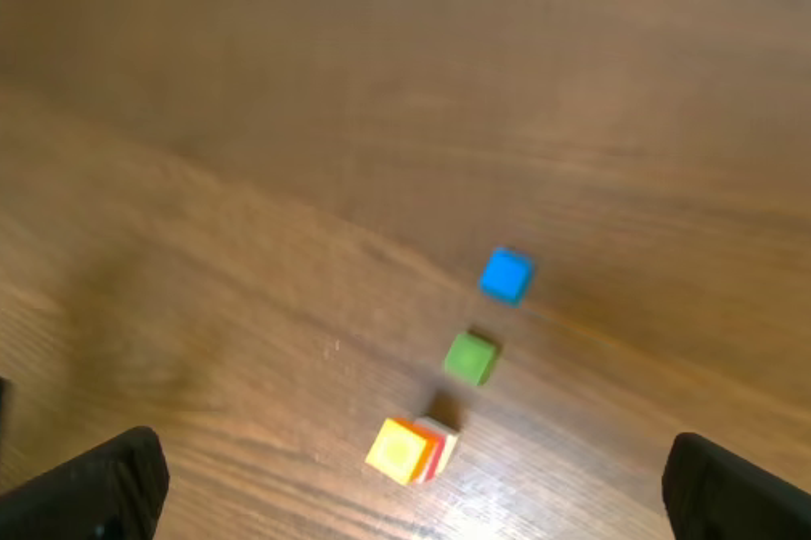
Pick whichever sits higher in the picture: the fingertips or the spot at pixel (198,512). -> The fingertips.
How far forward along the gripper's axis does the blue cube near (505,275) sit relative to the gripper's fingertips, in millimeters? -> Around 245 mm.
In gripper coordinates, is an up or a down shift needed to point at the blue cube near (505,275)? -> Down.
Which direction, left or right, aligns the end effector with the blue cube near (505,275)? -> Right.
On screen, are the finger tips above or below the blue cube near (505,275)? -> Below.
